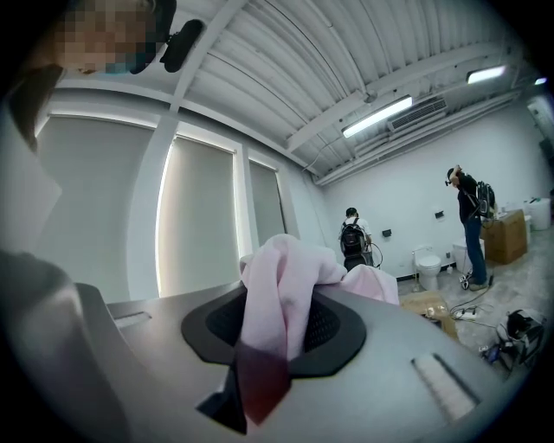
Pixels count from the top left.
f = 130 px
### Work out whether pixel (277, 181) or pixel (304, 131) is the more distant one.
pixel (277, 181)

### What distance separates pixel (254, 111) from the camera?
4.6 ft

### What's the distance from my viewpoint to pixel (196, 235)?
3.5 ft

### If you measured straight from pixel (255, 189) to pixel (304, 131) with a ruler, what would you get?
3.8 ft

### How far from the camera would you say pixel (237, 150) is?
5.3 ft

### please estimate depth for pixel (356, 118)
5.3 ft

